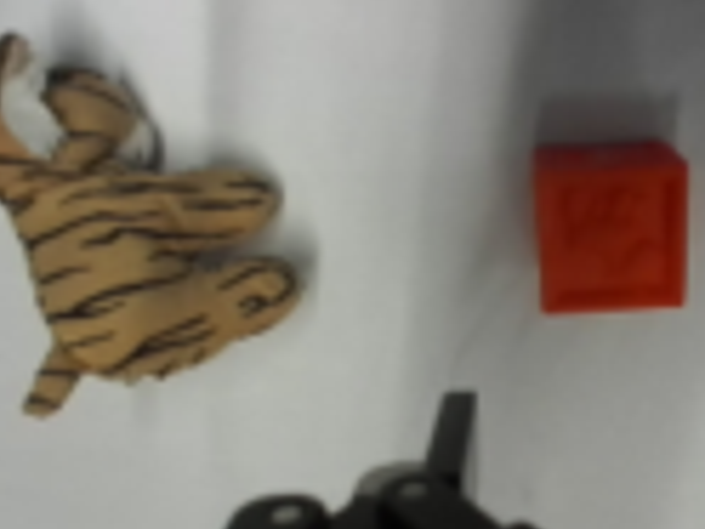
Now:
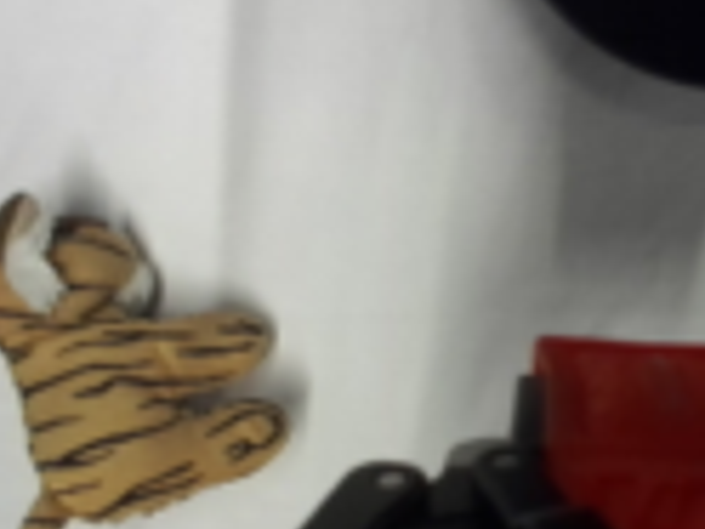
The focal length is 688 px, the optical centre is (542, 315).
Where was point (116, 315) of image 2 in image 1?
[119, 168]
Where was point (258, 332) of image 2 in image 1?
[265, 190]
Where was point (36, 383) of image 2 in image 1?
[41, 235]
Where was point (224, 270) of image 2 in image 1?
[221, 124]
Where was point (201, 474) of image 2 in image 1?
[216, 328]
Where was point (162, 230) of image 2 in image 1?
[158, 84]
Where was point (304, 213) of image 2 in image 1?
[306, 63]
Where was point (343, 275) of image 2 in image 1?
[349, 131]
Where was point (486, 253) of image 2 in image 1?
[496, 104]
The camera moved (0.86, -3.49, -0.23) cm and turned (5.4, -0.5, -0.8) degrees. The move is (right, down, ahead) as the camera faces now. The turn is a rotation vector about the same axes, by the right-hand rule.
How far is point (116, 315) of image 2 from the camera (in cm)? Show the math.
Match in image 1: (119, 168)
Lens distortion: small
Without the rotation = (119, 168) rotated by (-5.4, 0.5, 0.8) degrees = (135, 230)
Shift in y = 230 - 315 = -85 px
Pixels from centre = 230 - 315 = -85 px
Depth = (focal length * move down - pixels from centre * move ahead) / shift = (688 * (-3.49) - (-85) * (-0.23)) / (-85) = (-2401.12 - 19.55) / (-85) = -2420.67 / (-85) = 28.5 cm
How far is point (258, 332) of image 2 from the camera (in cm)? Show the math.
Match in image 1: (265, 190)
Lens distortion: small
Without the rotation = (265, 190) rotated by (-5.4, 0.5, 0.8) degrees = (277, 253)
Shift in y = 253 - 332 = -79 px
Pixels from centre = 253 - 315 = -62 px
Depth = (focal length * move down - pixels from centre * move ahead) / shift = (688 * (-3.49) - (-62) * (-0.23)) / (-79) = (-2401.12 - 14.26) / (-79) = -2415.38 / (-79) = 30.6 cm
